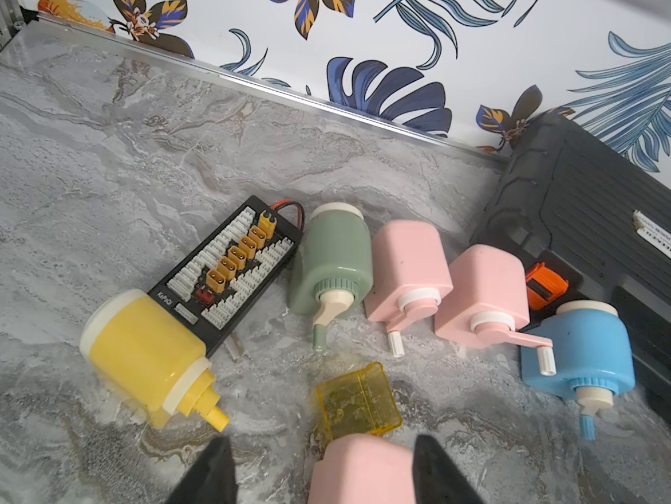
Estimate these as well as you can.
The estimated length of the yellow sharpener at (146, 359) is 114 millimetres.
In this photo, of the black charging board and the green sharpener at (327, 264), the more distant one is the black charging board.
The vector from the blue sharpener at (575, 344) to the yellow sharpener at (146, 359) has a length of 339 millimetres.
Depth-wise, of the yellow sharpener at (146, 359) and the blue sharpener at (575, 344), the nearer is the yellow sharpener.
